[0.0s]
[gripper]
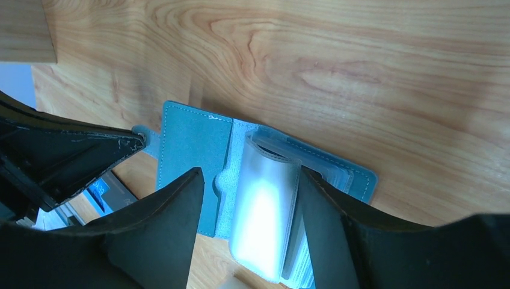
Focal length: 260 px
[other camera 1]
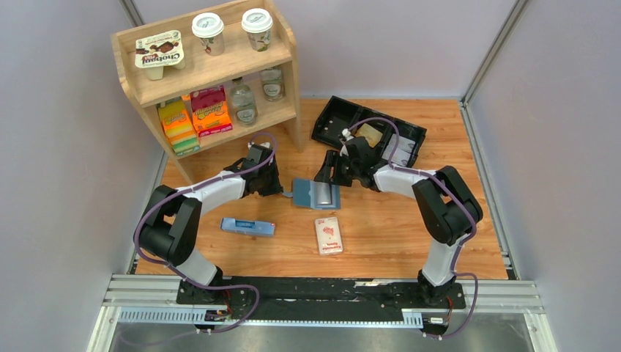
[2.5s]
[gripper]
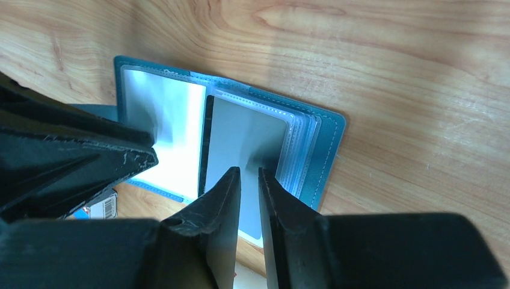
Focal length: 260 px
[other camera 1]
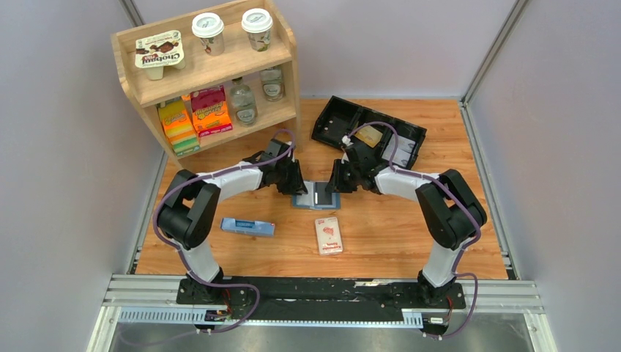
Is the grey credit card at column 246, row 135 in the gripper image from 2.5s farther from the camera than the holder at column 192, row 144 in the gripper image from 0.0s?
No
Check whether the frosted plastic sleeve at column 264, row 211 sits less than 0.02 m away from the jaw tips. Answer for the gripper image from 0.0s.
No
